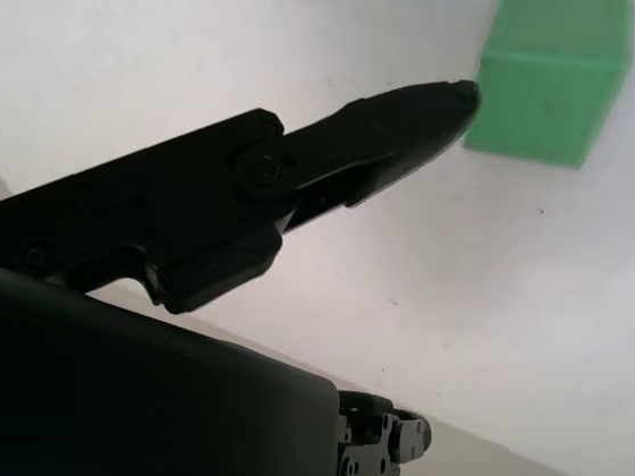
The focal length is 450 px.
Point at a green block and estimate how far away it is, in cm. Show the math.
Location: (557, 56)
Edge pixels: (482, 60), (619, 88)
Span in pixels = √((619 - 482)² + (88 - 60)²) = 140 px
True span ≈ 4.8 cm
Depth = focal length × true span / span in pixels = 450 × 4.8 / 140 = 15.4 cm
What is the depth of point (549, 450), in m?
0.52
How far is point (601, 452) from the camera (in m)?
0.47
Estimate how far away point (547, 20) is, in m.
0.17
